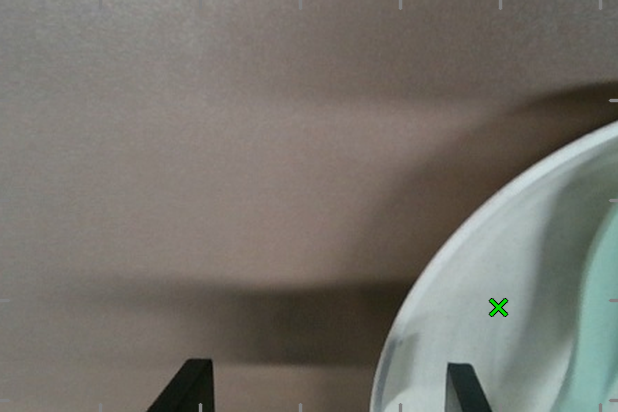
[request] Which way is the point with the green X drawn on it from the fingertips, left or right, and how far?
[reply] Right: 0.053m.
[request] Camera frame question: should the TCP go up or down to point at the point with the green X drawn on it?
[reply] Up.
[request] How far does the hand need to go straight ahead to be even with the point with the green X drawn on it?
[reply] 0.008m.
